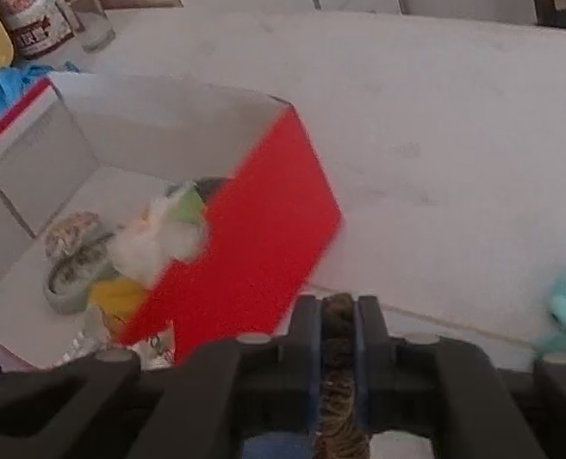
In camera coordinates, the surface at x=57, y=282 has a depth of 496 millimetres.
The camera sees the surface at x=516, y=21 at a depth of 1261 millimetres.
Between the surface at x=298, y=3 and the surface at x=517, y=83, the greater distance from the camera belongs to the surface at x=298, y=3.
